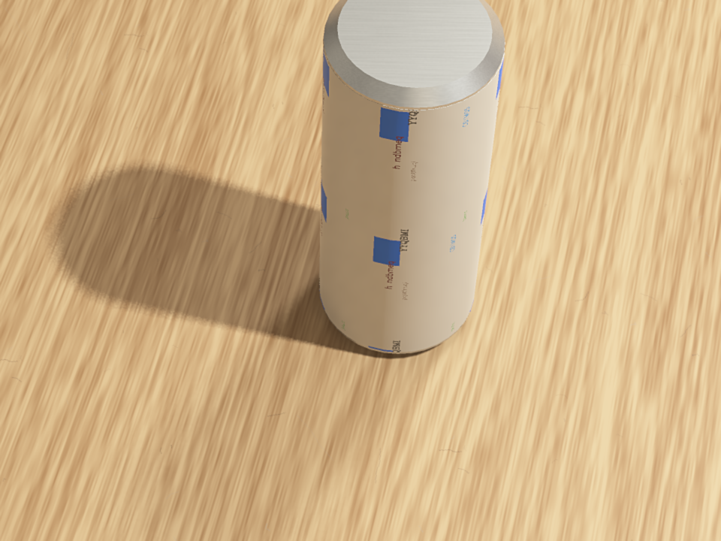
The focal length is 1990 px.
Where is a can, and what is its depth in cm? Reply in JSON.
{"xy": [405, 165], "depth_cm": 58.6}
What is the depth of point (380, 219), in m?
0.609
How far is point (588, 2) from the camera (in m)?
0.770
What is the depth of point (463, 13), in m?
0.581
